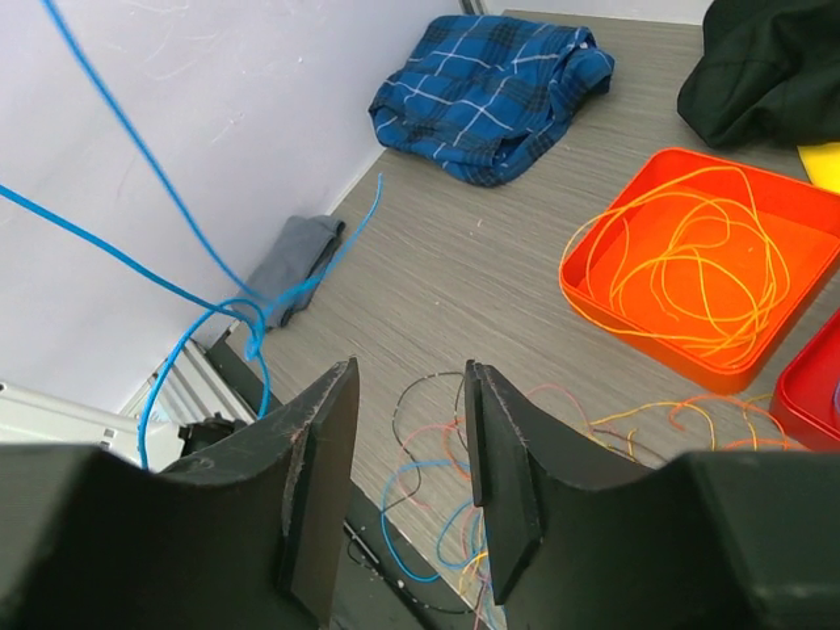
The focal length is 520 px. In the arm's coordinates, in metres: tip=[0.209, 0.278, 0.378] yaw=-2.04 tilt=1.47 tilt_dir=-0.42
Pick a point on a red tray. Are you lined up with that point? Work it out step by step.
Red tray: pixel (809, 427)
Going straight down, the gripper lands at: (610, 554)
Offset right in the image ≈ 0.157 m
Offset up in the image ≈ 0.068 m
Image right, in the arm's axes = (cos(yaw), sin(yaw)) = (cos(-2.04), sin(-2.04)) = (-0.452, -0.892)
Image up, in the arm's axes = (-sin(yaw), cos(yaw)) = (0.892, -0.452)
Move = offset right · image right + offset up · image up = 0.157 · (-0.452, -0.892) + 0.068 · (0.892, -0.452) = (-0.010, -0.171) m
Goal = tip + move = (0.209, 0.278) + (-0.010, -0.171) = (0.199, 0.107) m
Length of the move = √((-0.010)² + (-0.171)²) = 0.171 m
Lined up (within 0.02 m)? 0.171 ≥ 0.02, so no
